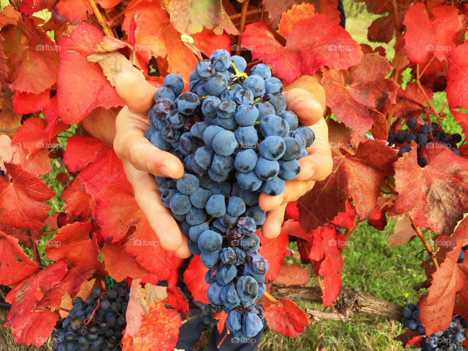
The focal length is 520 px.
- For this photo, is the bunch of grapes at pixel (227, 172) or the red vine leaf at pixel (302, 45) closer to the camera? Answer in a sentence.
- Checking the bunch of grapes at pixel (227, 172) against the red vine leaf at pixel (302, 45), the one with less depth is the bunch of grapes.
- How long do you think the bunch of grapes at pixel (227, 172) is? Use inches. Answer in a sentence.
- The longest measurement of the bunch of grapes at pixel (227, 172) is around 7.6in.
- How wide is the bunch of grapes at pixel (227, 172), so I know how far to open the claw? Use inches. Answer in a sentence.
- The real width of the bunch of grapes at pixel (227, 172) is roughly 3.8in.
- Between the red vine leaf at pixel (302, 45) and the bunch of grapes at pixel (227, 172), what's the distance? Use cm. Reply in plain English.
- Straight-line distance, the red vine leaf at pixel (302, 45) to the bunch of grapes at pixel (227, 172): 17.0cm.
